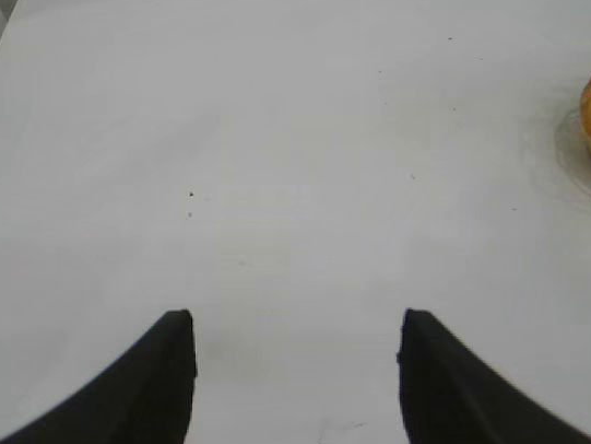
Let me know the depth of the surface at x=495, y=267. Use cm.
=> About 38.6 centimetres
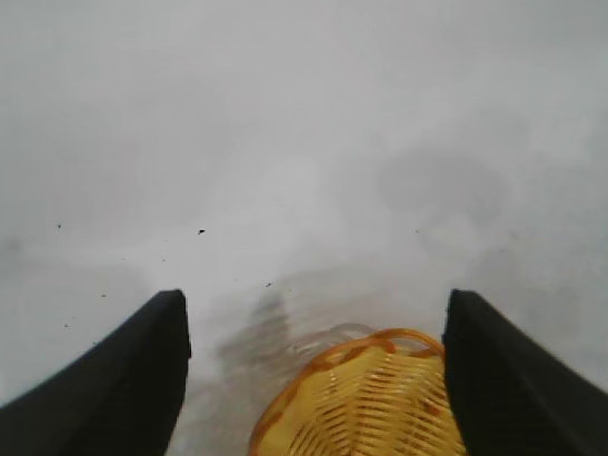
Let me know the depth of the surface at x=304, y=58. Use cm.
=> About 27.3 centimetres
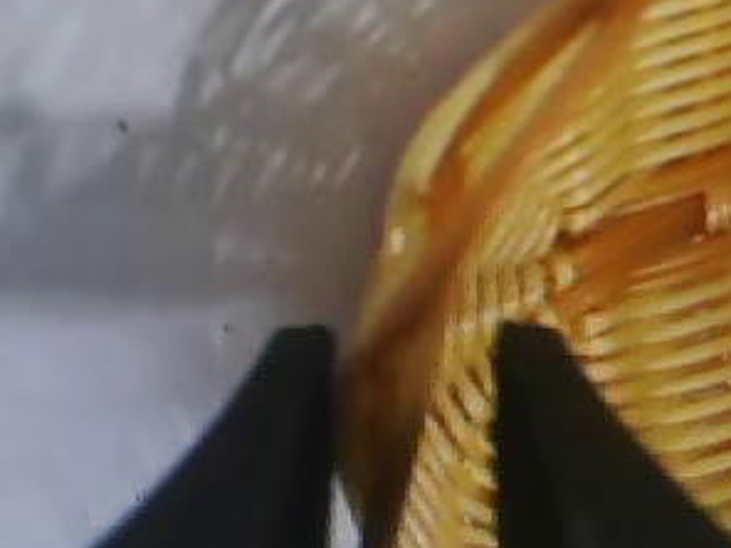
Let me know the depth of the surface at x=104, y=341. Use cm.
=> About 15.2 centimetres
